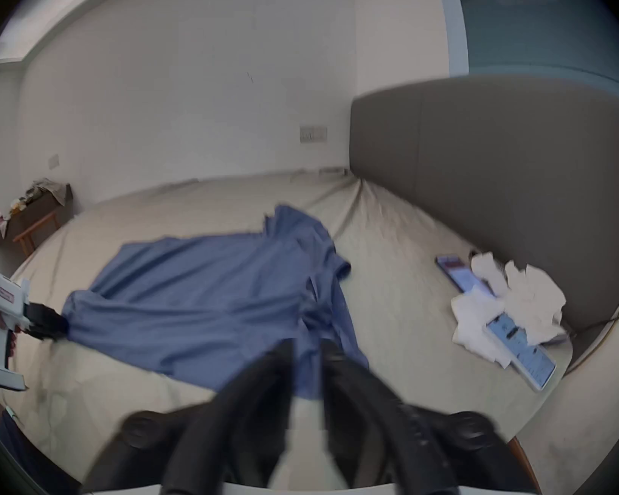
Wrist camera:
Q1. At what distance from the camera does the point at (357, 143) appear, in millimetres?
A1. 1180

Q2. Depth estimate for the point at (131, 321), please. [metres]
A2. 0.280

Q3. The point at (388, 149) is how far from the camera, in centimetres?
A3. 86.1

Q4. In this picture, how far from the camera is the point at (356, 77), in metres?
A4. 1.124

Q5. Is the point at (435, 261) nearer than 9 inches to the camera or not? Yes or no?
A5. no

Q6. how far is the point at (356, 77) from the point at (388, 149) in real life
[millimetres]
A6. 750

